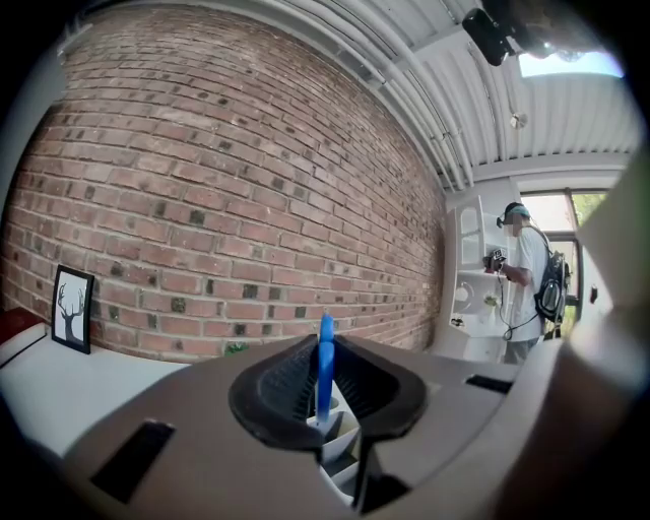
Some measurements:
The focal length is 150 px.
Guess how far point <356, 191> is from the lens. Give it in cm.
Estimated at 70 centimeters.
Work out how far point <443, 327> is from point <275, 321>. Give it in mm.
They're about 1655 millimeters apart.
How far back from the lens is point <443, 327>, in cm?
I'd say 127 centimeters.
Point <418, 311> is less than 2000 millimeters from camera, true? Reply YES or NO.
YES
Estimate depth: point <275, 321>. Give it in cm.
About 47 centimeters.
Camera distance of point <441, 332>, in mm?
It's 1275 millimeters away.
